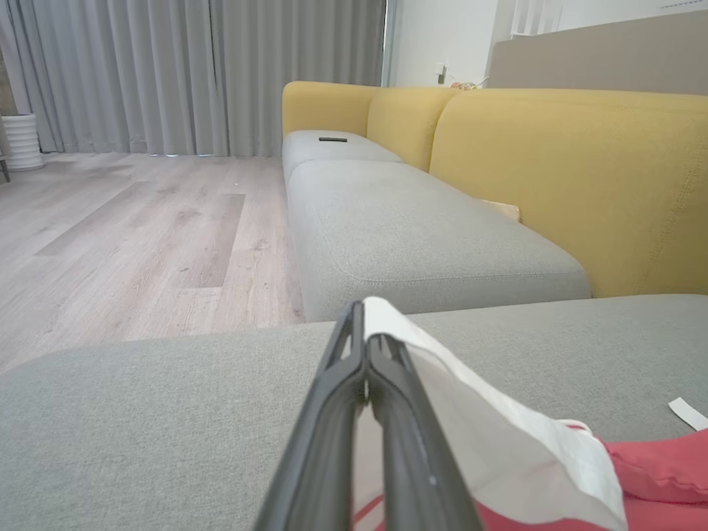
the surface at column 509, row 316 vs the surface at column 399, row 74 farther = the surface at column 399, row 74
the surface at column 442, row 296 range from camera = 0.63 meters
the surface at column 441, row 279 distance from the surface at column 356, row 101 = 2.38 meters
